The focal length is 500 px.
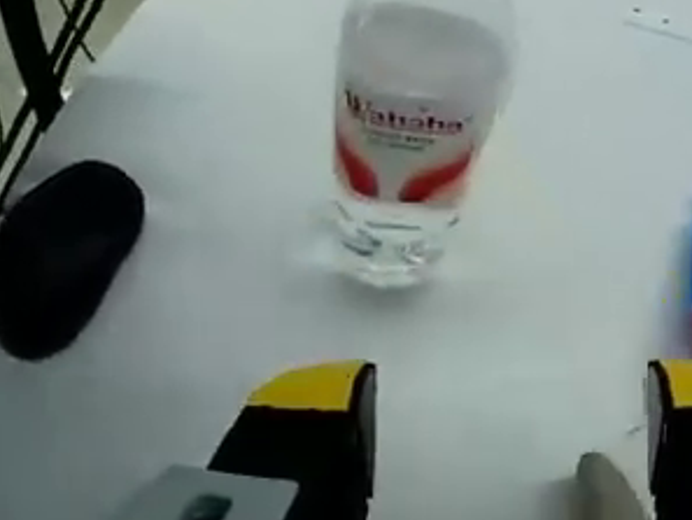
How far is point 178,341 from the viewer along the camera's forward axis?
7.97 inches

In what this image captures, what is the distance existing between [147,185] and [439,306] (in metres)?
0.160

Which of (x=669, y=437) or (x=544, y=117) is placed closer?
(x=669, y=437)

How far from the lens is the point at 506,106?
296 mm

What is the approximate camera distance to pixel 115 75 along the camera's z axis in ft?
0.966

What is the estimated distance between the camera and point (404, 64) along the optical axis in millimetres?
122

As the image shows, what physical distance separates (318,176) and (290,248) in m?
0.047

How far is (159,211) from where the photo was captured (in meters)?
0.238

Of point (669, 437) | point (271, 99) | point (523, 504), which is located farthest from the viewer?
point (271, 99)

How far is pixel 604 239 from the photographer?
0.236m

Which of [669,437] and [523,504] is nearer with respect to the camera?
[669,437]

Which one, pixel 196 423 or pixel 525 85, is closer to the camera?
pixel 196 423

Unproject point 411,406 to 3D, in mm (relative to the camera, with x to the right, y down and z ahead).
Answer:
(22, 59, 191)

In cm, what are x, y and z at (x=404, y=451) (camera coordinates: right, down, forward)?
(1.7, 7.4, 18.1)

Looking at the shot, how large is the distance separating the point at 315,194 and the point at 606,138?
0.634 feet

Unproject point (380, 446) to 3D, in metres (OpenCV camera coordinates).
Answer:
(0.009, 0.072, 0.182)

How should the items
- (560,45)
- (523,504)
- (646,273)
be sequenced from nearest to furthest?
(523,504) → (646,273) → (560,45)

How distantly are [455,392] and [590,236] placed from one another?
11.7cm

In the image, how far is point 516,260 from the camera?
229 millimetres

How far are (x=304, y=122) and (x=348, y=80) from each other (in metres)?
0.149

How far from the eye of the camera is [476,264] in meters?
0.228

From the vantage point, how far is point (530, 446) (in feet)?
0.589

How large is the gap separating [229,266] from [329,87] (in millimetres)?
138
